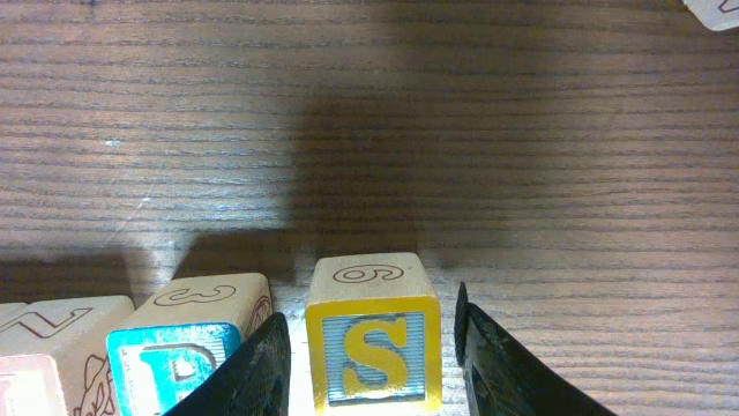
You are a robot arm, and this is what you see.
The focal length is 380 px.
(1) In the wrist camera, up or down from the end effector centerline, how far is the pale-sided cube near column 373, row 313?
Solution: Up 1.6 cm.
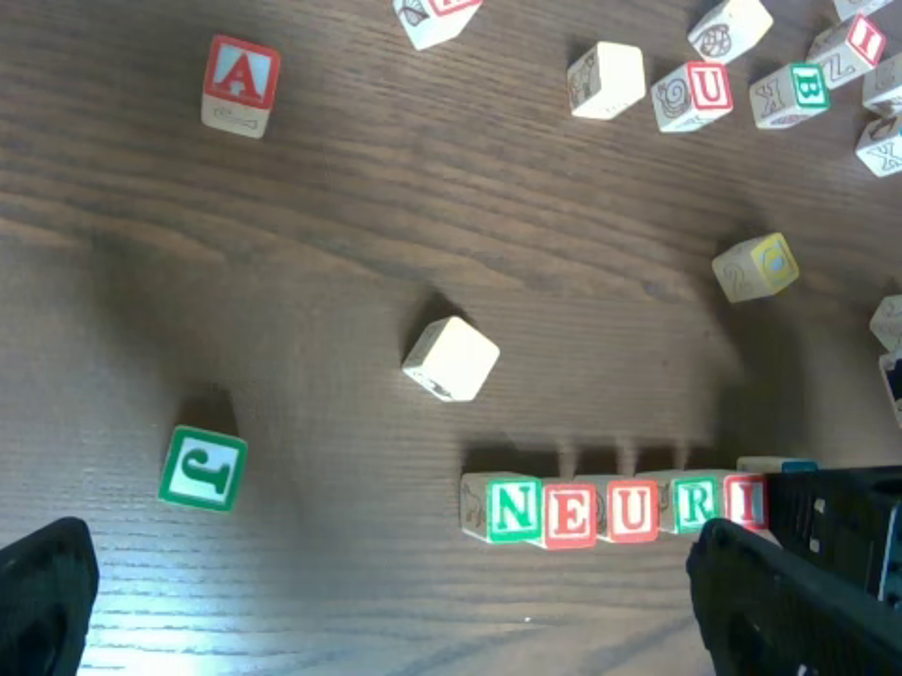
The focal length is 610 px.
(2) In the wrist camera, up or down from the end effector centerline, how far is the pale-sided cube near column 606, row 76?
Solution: Up 5.5 cm.
